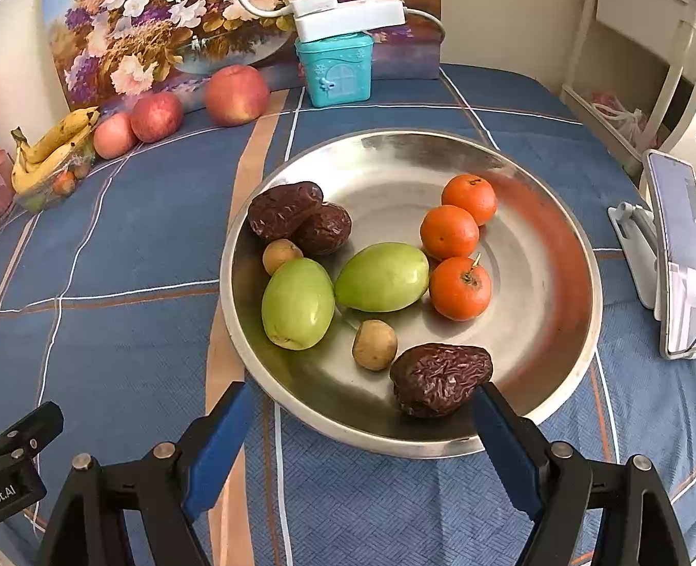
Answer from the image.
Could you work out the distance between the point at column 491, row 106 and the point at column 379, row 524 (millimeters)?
410 millimeters.
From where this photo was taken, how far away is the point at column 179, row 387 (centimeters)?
16.2 centimeters.
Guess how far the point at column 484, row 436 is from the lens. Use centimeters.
8.8 centimeters.
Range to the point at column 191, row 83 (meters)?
0.329 meters.
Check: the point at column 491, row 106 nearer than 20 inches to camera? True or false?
True.
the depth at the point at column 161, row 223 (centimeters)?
23.5 centimeters.
